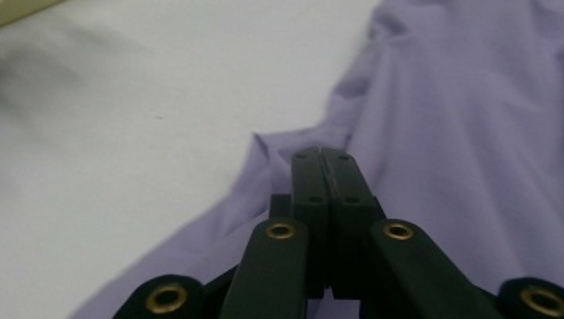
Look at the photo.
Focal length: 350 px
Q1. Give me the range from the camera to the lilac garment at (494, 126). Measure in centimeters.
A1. 17.9 cm

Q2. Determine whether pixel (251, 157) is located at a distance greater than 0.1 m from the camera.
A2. yes

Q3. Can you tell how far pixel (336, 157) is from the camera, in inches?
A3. 4.2 in

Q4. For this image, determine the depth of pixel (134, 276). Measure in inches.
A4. 5.4 in

